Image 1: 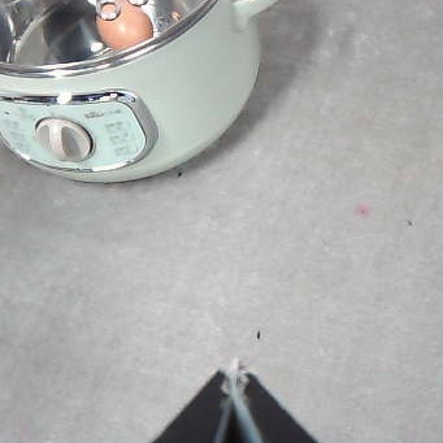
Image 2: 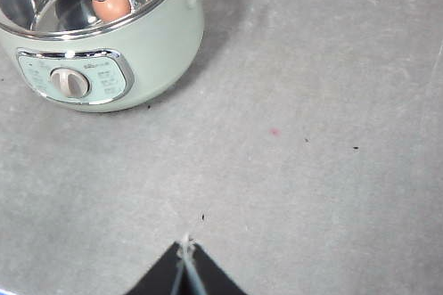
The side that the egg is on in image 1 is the left.
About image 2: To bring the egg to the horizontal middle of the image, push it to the right.
